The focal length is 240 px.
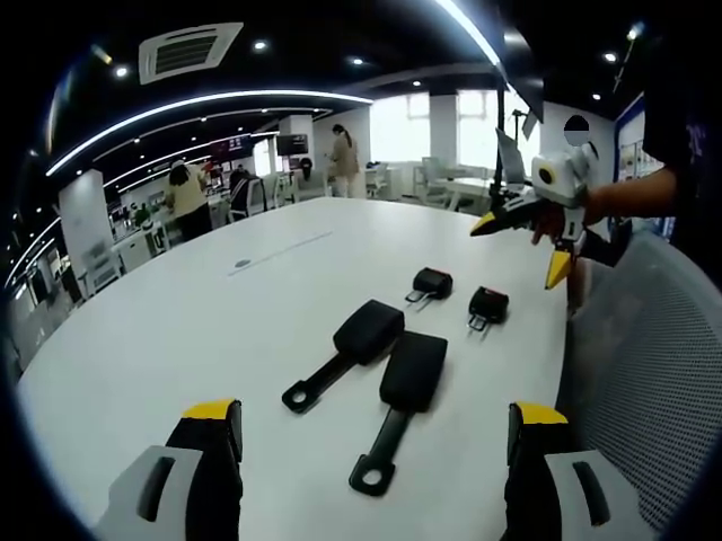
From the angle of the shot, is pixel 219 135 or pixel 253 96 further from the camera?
pixel 219 135

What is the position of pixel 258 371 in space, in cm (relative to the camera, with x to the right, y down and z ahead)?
(-12.6, 9.7, 23.8)

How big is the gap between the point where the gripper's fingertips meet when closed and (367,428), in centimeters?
9.5

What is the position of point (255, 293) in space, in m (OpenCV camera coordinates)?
(-0.198, 0.013, 0.379)

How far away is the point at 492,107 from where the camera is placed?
2895 millimetres

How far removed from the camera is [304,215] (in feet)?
2.717

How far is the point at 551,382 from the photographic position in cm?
19.3

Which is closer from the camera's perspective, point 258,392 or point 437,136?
point 258,392

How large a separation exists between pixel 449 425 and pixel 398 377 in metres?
0.067

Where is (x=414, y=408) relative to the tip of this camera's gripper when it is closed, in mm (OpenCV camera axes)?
(36, 49, 71)

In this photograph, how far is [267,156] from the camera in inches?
196.14

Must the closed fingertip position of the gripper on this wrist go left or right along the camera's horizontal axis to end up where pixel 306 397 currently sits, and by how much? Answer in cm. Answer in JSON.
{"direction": "left", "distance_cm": 6.4}

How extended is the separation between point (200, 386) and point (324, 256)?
35.1 cm

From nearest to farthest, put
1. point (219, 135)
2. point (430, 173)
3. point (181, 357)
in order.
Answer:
point (181, 357) < point (430, 173) < point (219, 135)

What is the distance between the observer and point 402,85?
3.526 metres

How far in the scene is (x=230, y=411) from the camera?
78 mm

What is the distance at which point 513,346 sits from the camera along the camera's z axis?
0.249 m

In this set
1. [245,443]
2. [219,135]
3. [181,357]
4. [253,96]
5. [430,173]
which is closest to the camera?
[245,443]

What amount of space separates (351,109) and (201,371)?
6261 mm

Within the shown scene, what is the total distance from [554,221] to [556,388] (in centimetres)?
22.2

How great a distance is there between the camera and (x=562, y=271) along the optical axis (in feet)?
0.636

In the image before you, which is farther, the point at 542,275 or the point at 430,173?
the point at 430,173

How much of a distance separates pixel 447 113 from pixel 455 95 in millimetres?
427

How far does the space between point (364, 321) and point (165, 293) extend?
1.584ft

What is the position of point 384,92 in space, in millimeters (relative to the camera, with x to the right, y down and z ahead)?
(304, -4147, 3882)

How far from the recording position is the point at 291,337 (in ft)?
0.943

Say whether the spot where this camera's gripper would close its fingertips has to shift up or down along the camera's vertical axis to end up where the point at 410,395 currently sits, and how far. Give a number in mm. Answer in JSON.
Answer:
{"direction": "down", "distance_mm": 33}
